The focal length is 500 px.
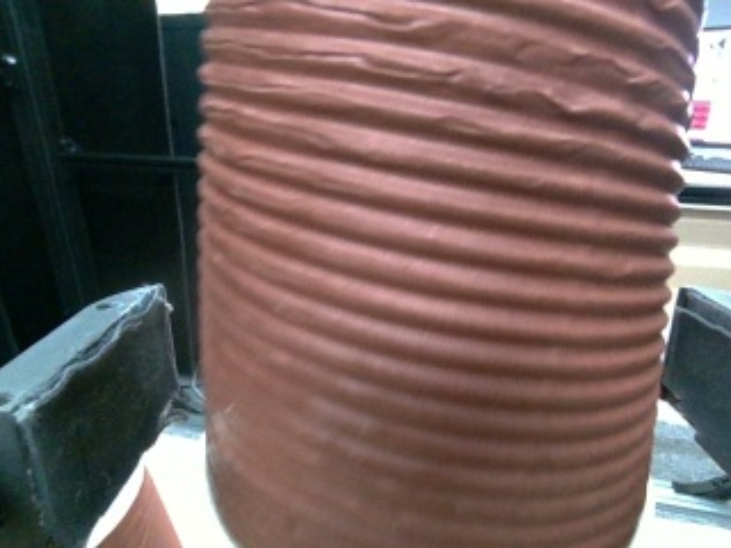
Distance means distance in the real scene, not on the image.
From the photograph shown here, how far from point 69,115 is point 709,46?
6.041 feet

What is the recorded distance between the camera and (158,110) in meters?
1.203

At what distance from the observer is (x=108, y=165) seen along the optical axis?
1.280m

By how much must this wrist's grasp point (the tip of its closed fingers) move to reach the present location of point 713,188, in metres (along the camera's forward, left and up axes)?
(0.871, -0.695, 0.180)

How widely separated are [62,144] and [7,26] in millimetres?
278

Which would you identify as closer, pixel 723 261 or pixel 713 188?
pixel 713 188

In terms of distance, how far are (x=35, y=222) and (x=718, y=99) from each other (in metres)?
2.033

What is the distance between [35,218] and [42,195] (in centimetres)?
7.1

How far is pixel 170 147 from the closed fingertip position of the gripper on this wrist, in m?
1.265

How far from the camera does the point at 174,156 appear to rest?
4.050ft

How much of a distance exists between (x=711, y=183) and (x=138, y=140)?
1.307m

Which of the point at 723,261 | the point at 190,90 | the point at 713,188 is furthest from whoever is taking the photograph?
the point at 723,261

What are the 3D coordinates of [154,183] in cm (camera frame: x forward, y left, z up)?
(128.4, 54.2, 23.2)

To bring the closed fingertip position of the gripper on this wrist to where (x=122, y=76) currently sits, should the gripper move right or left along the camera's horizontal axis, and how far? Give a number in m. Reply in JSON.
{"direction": "left", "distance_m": 0.593}

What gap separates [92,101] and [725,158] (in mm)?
1850

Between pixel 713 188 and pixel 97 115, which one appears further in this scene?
pixel 97 115

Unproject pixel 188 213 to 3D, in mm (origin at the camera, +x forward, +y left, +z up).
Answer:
(1300, 460, 157)

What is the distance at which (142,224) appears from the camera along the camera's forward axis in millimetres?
1344

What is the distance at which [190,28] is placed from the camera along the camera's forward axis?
1.124 meters

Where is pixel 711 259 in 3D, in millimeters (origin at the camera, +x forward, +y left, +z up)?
(1368, -974, 42)

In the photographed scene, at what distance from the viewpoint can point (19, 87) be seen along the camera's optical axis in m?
1.176

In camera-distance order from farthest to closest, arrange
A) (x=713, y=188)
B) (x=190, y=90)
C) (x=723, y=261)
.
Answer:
1. (x=723, y=261)
2. (x=190, y=90)
3. (x=713, y=188)

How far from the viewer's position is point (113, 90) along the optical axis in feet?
3.978

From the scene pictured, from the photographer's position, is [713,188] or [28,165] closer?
[713,188]

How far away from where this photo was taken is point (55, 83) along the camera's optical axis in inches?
48.61

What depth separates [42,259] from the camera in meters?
1.350
